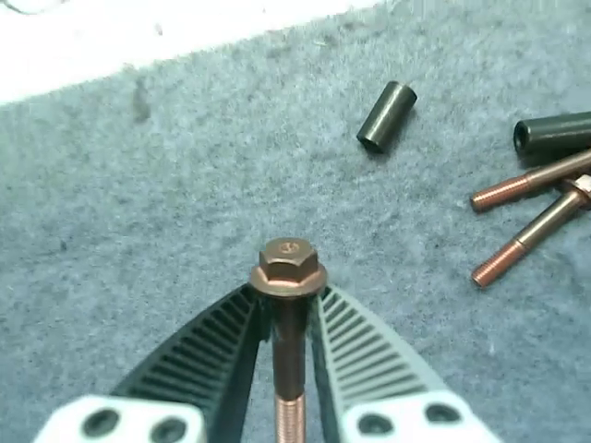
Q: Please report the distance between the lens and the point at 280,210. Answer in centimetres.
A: 23.5
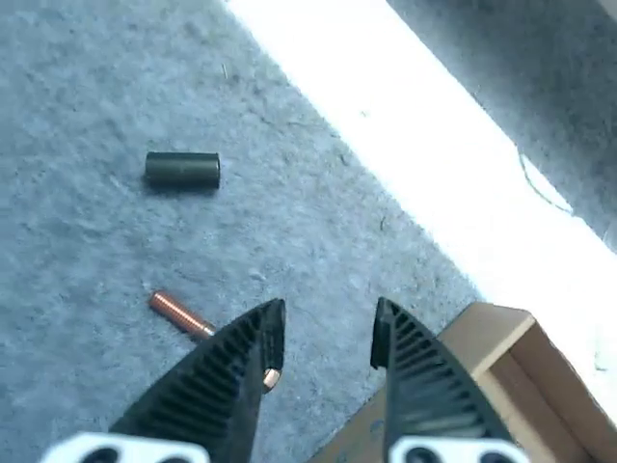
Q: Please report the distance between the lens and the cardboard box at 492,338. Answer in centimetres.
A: 21.1
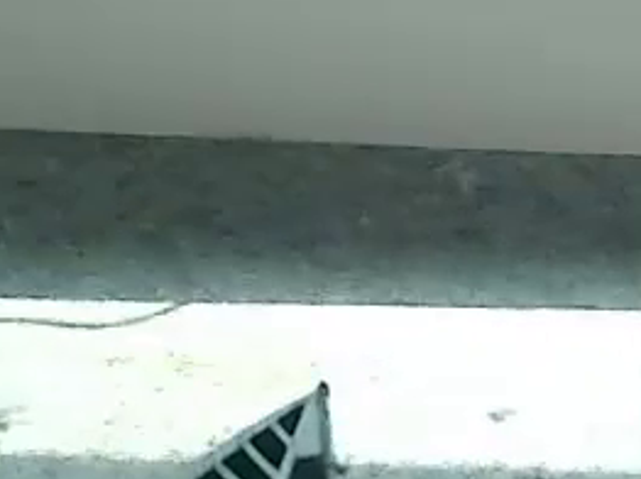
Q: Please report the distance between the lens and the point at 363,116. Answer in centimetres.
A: 50.2
